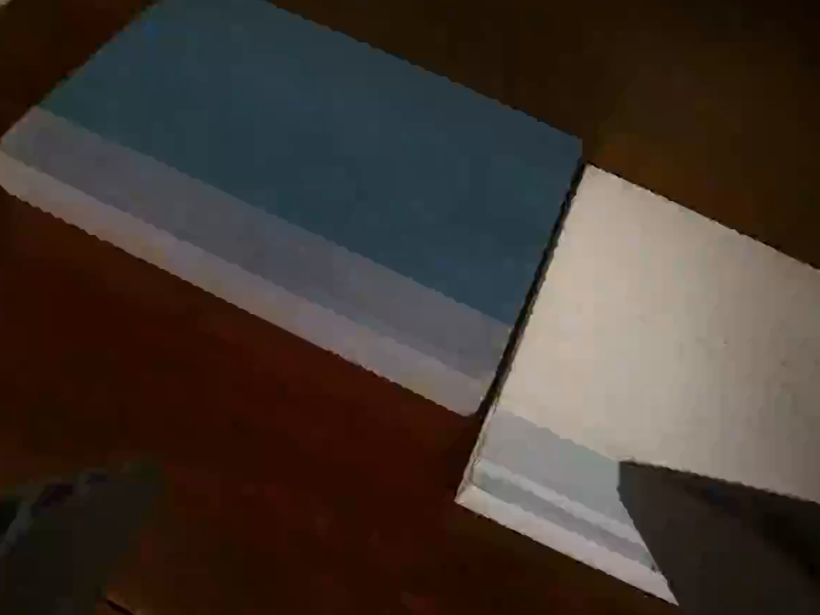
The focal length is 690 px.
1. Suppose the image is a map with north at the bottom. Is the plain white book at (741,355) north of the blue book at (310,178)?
yes
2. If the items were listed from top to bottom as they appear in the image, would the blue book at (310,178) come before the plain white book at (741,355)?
yes
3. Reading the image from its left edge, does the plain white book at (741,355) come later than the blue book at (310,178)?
yes
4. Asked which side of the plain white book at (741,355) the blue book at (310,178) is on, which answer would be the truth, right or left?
left
